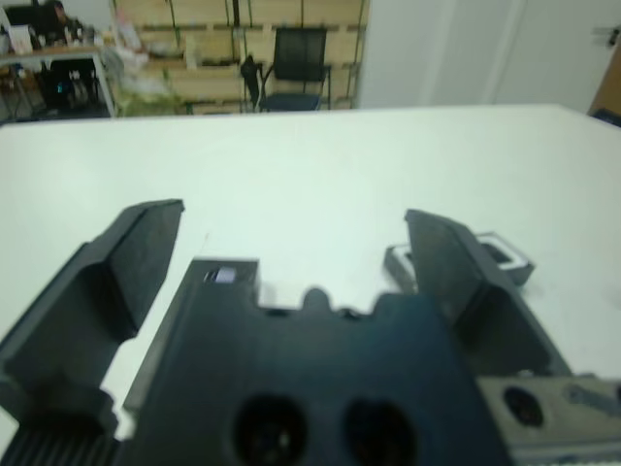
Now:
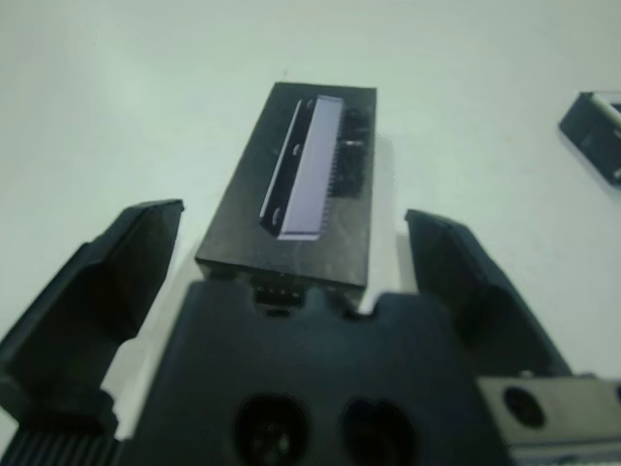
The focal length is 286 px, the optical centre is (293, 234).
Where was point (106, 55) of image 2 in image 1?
[64, 227]
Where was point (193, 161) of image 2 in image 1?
hidden
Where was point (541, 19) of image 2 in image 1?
[381, 180]
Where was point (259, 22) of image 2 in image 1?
[190, 194]
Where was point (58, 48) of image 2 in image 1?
[22, 219]
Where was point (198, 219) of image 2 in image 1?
[132, 366]
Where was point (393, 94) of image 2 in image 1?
[278, 250]
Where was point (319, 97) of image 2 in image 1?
[219, 270]
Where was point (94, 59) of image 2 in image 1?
[54, 231]
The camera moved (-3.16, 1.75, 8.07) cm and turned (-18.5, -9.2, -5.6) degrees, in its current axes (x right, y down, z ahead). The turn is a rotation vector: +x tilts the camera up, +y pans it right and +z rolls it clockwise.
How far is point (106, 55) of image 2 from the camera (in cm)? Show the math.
Same point in image 1: (64, 227)
Lens distortion: small
Corrected for the turn = (64, 227) rotated by (18.5, 9.2, 5.6) degrees = (125, 116)
Disparity in y = 116 - 55 = 61 px
Pixels from centre = 116 - 234 = -118 px
Depth = (focal length * move down - pixels from centre * move ahead) / disparity = (286 * 1.75 - (-118) * 8.07) / 61 = (500.5 - (-952.26)) / 61 = 1452.76 / 61 = 23.8 cm
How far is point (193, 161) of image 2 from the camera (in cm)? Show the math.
Same point in image 1: hidden, so can't triangulate
Estimated depth ≈ 15.0 cm
